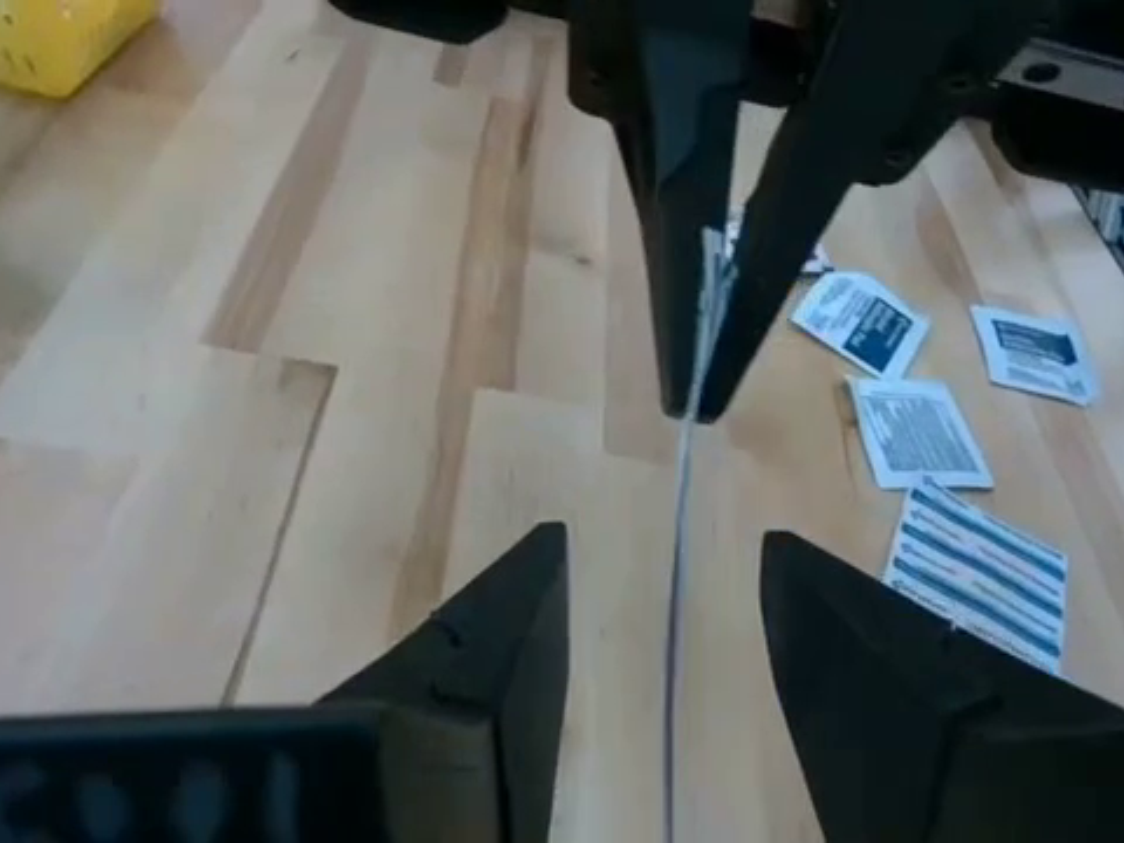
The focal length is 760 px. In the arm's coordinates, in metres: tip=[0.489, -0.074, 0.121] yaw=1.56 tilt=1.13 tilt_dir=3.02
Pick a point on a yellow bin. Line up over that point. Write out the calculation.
Yellow bin: at (29, 45)
Going straight down, the gripper lands at: (551, 793)
Gap right in the picture ≈ -0.212 m
Gap up in the picture ≈ 0.225 m
Picture right, in the arm's axes = (cos(yaw), sin(yaw)) = (cos(1.56), sin(1.56)) = (0.011, 1.000)
Picture up, in the arm's axes = (-sin(yaw), cos(yaw)) = (-1.000, 0.011)
Move = gap right · picture right + gap up · picture up = -0.212 · (0.011, 1.000) + 0.225 · (-1.000, 0.011) = (-0.227, -0.210) m
Goal = tip + move = (0.489, -0.074) + (-0.227, -0.210) = (0.262, -0.284) m
Distance to move = √((-0.227)² + (-0.210)²) = 0.309 m
Lined up before the move (within 0.02 m)? 0.309 ≥ 0.02, so no
